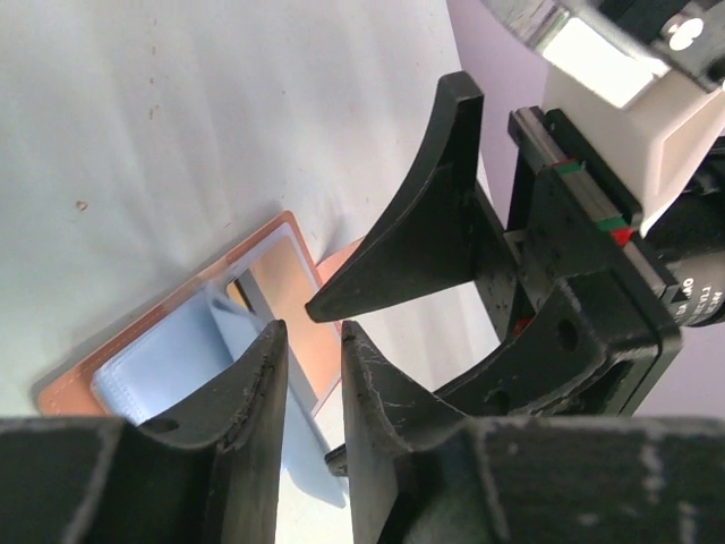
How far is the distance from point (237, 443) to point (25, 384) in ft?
0.427

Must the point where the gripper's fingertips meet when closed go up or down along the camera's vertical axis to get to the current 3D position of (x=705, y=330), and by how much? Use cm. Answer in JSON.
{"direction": "down", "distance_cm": 5.2}

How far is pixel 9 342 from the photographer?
0.146 m

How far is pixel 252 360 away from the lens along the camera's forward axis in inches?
4.18

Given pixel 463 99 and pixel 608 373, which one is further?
pixel 463 99

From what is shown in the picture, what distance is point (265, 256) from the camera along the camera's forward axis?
242mm

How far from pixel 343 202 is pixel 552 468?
303 millimetres

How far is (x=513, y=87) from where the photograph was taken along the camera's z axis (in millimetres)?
636

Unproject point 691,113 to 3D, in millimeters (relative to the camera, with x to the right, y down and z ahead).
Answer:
(73, -35, 114)

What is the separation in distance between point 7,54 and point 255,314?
14.0cm

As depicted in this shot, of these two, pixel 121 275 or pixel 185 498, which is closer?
pixel 185 498

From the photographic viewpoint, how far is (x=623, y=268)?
0.383 ft

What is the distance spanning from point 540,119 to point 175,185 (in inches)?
5.90

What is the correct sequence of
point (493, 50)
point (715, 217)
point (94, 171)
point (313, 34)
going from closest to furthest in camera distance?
point (715, 217), point (94, 171), point (313, 34), point (493, 50)

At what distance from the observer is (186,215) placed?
0.214 m

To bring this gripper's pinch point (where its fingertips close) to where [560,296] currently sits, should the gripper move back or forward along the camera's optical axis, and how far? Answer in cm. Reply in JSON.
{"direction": "back", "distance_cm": 3.0}

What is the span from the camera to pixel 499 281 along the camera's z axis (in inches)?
7.90

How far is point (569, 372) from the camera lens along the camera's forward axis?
0.117 metres

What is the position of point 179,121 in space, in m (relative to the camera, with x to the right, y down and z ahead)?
(-0.085, -0.070, 0.218)

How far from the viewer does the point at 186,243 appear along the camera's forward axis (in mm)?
212

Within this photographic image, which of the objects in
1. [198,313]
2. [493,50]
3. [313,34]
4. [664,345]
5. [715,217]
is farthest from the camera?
[493,50]

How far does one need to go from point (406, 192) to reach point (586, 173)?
2.97 inches

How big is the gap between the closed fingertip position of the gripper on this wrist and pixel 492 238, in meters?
0.088

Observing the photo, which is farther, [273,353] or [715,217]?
[715,217]

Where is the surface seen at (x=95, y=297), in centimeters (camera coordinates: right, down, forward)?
(-10.0, 1.0, 17.3)

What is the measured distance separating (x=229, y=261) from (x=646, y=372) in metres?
0.175

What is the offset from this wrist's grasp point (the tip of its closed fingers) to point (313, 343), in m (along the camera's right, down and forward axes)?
(-0.012, 0.021, 0.116)
